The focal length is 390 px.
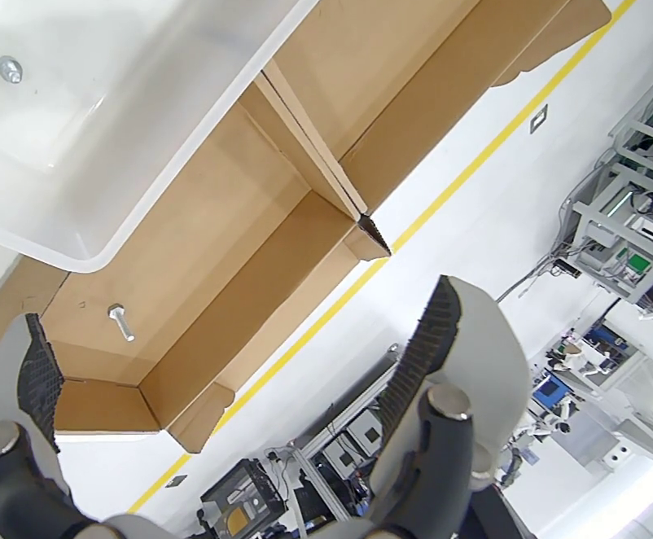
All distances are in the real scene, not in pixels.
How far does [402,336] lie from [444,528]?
10.347ft

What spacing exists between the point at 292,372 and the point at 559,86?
83.69 inches

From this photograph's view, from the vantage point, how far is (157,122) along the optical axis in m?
0.21

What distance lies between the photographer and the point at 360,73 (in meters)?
0.37

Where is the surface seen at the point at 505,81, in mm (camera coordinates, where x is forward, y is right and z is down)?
(633, 257, -277)

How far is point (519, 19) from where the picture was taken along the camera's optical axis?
415 millimetres

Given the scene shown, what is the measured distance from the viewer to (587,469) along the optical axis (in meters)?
5.58

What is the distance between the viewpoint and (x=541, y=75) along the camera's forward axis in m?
2.08

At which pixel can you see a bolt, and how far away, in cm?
(120, 322), 33.6 cm

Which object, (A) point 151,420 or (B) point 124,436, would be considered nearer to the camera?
(B) point 124,436

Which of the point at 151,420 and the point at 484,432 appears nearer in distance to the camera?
the point at 484,432

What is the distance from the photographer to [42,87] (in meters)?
0.21

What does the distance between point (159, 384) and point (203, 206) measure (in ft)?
0.73

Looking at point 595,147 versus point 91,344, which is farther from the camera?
point 595,147

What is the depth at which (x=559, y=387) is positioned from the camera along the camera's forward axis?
654.4 cm

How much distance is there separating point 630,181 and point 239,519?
13.433ft

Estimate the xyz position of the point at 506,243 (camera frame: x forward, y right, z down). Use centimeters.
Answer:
(326.8, 133.1, -19.1)

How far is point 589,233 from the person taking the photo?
12.297 ft
